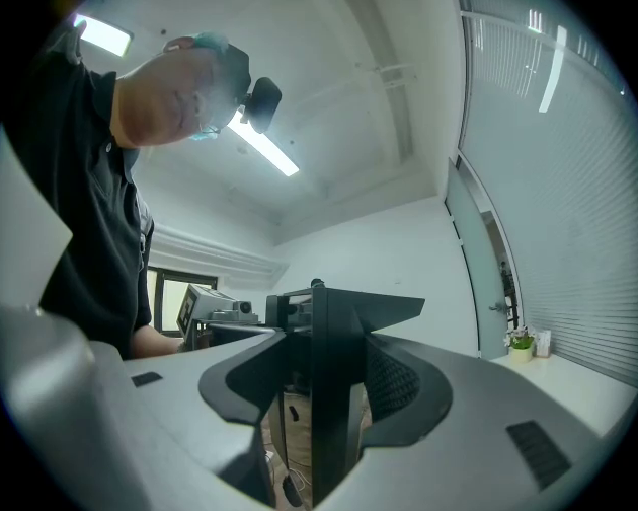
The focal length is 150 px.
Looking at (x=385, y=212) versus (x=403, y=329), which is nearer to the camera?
(x=403, y=329)

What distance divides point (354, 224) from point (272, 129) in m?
1.849

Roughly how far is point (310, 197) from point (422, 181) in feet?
6.883

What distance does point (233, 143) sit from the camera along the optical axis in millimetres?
1737

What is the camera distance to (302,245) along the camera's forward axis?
2.859 meters

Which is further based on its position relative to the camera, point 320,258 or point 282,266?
point 282,266

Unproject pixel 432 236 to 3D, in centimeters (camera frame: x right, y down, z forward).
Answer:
(149.8, -24.8, 172.5)

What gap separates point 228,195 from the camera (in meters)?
2.445

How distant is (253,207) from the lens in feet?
9.517

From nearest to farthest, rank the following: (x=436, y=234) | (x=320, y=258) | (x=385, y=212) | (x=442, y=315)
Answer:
(x=442, y=315)
(x=436, y=234)
(x=385, y=212)
(x=320, y=258)

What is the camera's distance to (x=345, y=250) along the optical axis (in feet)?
7.746

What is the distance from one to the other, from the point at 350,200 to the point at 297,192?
1067mm

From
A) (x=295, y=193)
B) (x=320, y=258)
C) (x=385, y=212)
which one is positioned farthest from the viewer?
(x=295, y=193)

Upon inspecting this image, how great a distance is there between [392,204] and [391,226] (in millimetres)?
403

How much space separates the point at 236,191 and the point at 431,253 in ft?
11.066

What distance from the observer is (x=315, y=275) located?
8.348 ft

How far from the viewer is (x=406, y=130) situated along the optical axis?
1752 mm

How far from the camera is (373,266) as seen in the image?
2086 mm

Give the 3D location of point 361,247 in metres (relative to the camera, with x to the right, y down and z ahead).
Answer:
(0.631, -0.114, 2.243)

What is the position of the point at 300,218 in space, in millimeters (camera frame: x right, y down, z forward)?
(-387, -763, 3091)

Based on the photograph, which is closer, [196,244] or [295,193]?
[196,244]

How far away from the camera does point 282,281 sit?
2.924m

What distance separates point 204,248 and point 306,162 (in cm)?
202.7
